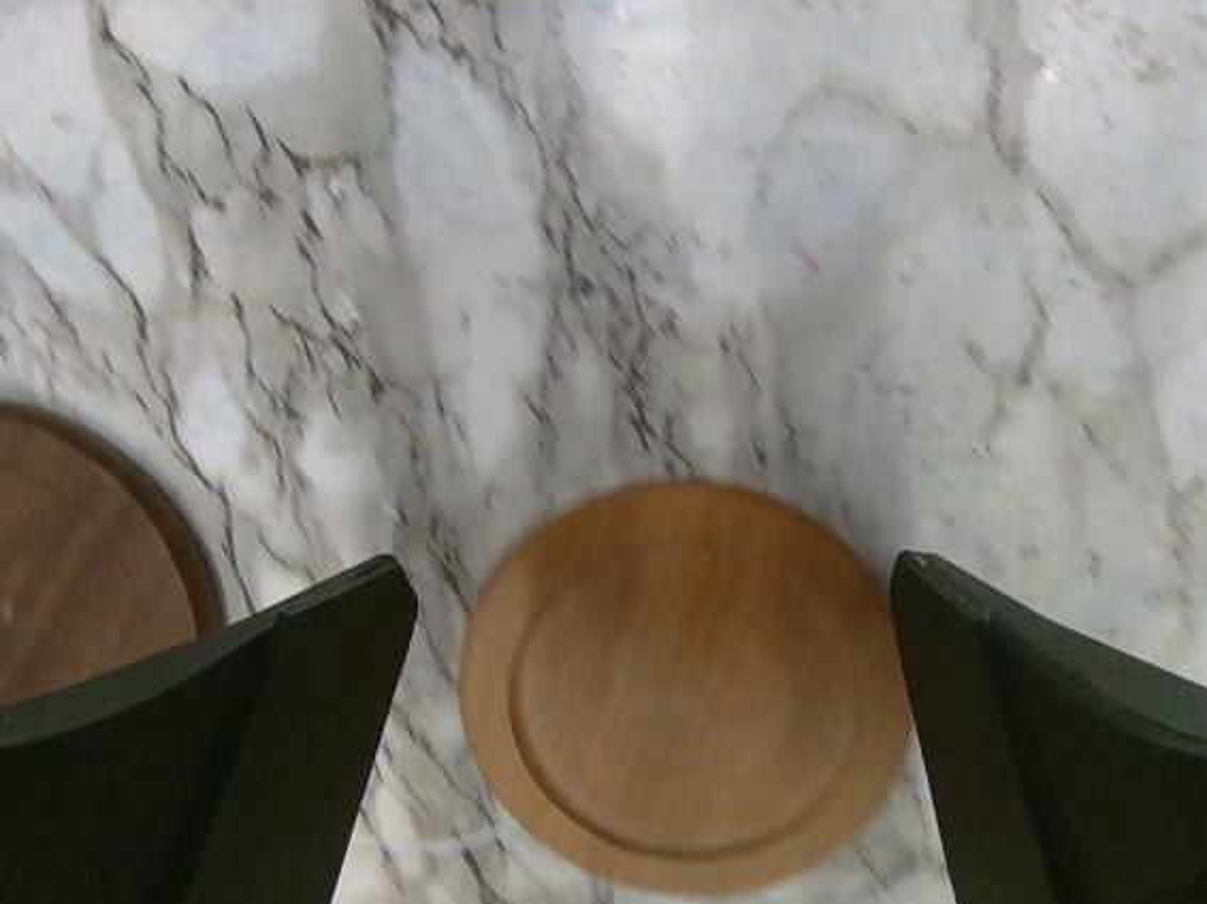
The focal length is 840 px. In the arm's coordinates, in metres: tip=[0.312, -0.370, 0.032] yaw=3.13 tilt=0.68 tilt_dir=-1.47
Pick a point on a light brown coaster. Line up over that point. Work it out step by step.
Light brown coaster: at (683, 683)
Spot straight below the gripper: (655, 560)
Offset right in the image ≈ 0.005 m
Offset up in the image ≈ -0.025 m
Image right, in the arm's axes = (cos(yaw), sin(yaw)) = (cos(3.13), sin(3.13)) = (-1.000, 0.012)
Image up, in the arm's axes = (-sin(yaw), cos(yaw)) = (-0.012, -1.000)
Move = offset right * image right + offset up * image up = 0.005 * (-1.000, 0.012) + (-0.025) * (-0.012, -1.000) = (-0.005, 0.025) m
Goal = tip + move = (0.312, -0.370) + (-0.005, 0.025) = (0.307, -0.345) m
Distance to move = sqrt((-0.005)^2 + 0.025^2) = 0.025 m
Lined up to begin with (within 0.02 m)? 0.025 >= 0.02, so no
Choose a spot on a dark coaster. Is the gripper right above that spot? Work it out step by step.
Dark coaster: at (75, 576)
Spot straight below the gripper: (655, 560)
Offset right in the image ≈ -0.117 m
Offset up in the image ≈ -0.005 m
Image right, in the arm's axes = (cos(yaw), sin(yaw)) = (cos(3.13), sin(3.13)) = (-1.000, 0.012)
Image up, in the arm's axes = (-sin(yaw), cos(yaw)) = (-0.012, -1.000)
Move = offset right * image right + offset up * image up = -0.117 * (-1.000, 0.012) + (-0.005) * (-0.012, -1.000) = (0.117, 0.004) m
Goal = tip + move = (0.312, -0.370) + (0.117, 0.004) = (0.429, -0.366) m
Distance to move = sqrt(0.117^2 + 0.004^2) = 0.117 m
Lined up (within 0.02 m)? 0.117 >= 0.02, so no
